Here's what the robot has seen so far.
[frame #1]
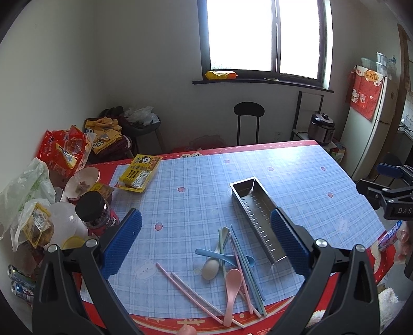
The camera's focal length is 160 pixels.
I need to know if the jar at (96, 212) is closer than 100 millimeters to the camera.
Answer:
No
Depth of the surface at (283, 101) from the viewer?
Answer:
1351 millimeters
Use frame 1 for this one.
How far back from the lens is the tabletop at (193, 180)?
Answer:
591 millimeters
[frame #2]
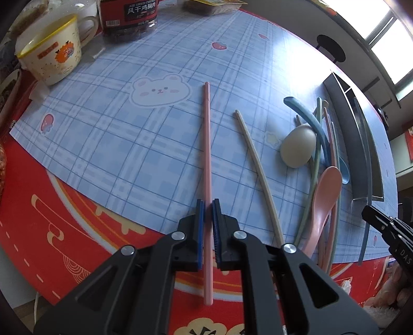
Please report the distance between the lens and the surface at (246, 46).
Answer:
226 millimeters
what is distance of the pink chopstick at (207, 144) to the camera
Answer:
147 millimeters
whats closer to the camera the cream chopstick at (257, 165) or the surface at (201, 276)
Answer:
The surface at (201, 276)
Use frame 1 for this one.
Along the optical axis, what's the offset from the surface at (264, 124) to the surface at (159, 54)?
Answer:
-497 millimeters
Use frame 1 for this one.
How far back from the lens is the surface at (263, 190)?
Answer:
485 millimeters
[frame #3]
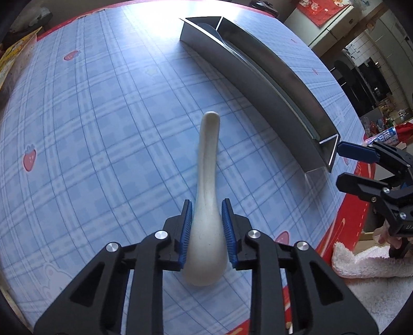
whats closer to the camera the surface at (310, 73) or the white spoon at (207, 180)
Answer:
The white spoon at (207, 180)
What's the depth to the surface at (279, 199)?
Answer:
165 millimeters
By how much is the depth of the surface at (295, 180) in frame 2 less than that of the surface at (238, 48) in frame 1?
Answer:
965 millimeters
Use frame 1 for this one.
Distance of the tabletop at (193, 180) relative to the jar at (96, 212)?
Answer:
360 millimeters
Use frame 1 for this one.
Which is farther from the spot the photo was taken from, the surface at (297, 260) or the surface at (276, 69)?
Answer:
The surface at (276, 69)
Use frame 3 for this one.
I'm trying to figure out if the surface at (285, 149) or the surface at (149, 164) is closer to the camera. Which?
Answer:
The surface at (149, 164)
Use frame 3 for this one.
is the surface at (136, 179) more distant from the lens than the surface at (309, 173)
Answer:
No
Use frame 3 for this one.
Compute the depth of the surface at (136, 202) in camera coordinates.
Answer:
121 millimeters
